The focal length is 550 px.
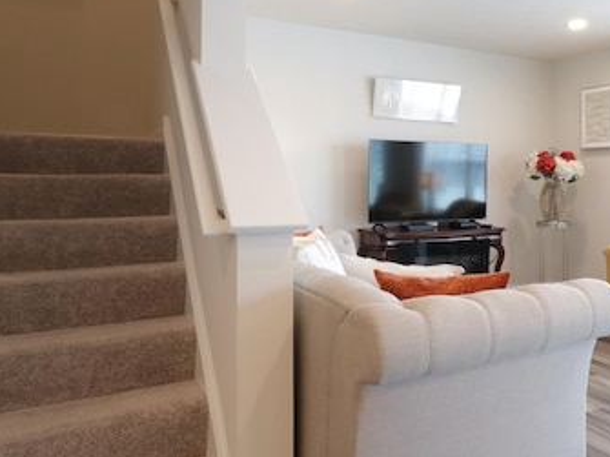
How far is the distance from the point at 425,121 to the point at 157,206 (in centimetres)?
295

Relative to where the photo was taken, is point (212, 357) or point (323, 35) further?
point (323, 35)

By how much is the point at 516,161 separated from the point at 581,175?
0.70m

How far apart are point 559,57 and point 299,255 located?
4.28m

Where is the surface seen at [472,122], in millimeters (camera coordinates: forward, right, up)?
(5122, 1633, 1030)

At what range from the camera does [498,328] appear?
1.50 metres

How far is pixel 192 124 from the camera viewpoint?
2011mm

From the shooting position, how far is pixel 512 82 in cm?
525

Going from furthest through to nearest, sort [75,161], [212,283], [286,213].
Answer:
[75,161], [212,283], [286,213]

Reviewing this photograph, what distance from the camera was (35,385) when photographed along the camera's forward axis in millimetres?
1962

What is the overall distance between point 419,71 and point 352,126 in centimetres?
87

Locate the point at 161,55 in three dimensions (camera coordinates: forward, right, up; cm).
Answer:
(289, -70, 88)

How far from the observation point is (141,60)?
369 centimetres

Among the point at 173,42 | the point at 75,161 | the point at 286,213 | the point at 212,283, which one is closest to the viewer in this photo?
the point at 286,213

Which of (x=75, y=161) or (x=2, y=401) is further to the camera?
(x=75, y=161)

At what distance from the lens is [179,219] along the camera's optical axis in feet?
8.06

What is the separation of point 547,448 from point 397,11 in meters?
3.28

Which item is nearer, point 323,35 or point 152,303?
point 152,303

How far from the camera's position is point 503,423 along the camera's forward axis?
66.2 inches

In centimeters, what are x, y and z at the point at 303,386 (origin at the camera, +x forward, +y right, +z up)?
(180, 1, -49)

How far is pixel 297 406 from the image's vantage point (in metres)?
1.86

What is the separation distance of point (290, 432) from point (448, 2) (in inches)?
125

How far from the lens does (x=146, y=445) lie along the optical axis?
6.13ft
